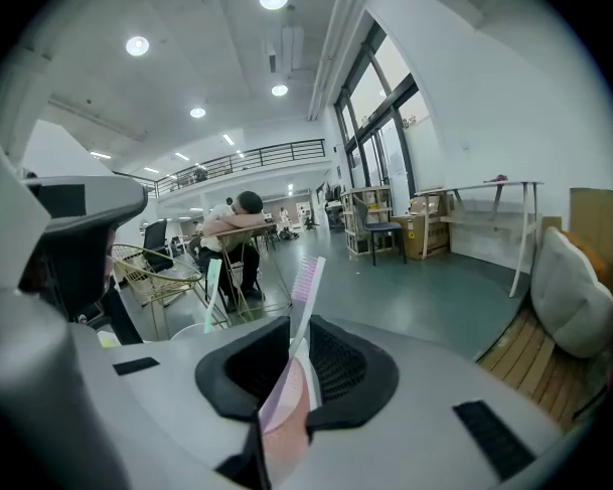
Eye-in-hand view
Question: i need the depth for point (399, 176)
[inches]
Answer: approximately 102.3 in

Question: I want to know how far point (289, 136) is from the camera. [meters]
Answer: approximately 4.926 m

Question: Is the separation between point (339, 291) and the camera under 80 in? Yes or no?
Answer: yes

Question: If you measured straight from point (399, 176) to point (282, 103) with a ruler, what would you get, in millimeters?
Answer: approximately 4685 mm

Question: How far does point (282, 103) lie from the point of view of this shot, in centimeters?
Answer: approximately 406.0 cm

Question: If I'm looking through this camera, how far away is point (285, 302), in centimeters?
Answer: approximately 115.5 cm

